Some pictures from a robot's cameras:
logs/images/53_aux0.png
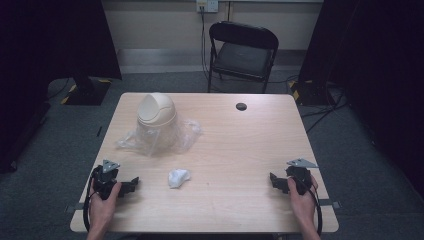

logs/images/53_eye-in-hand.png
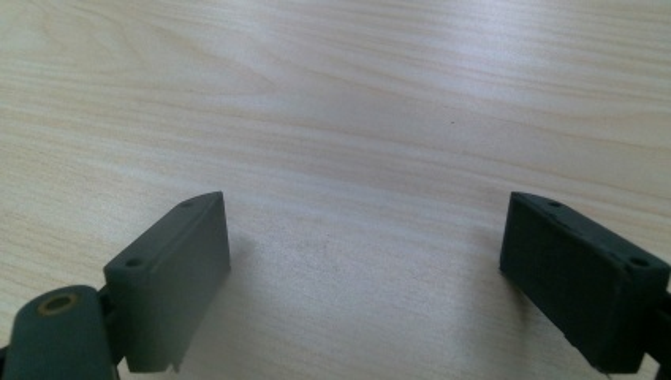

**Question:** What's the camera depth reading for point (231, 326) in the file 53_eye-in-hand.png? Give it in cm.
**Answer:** Its depth is about 9.5cm.

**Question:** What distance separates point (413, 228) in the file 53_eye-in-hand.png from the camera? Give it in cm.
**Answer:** The depth is 10.9cm.

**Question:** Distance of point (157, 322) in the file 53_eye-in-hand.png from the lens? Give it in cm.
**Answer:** I'd say 6.1cm.

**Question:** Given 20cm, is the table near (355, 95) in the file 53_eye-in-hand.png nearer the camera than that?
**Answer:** yes

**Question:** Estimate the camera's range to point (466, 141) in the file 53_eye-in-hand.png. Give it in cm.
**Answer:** Around 12.4cm.

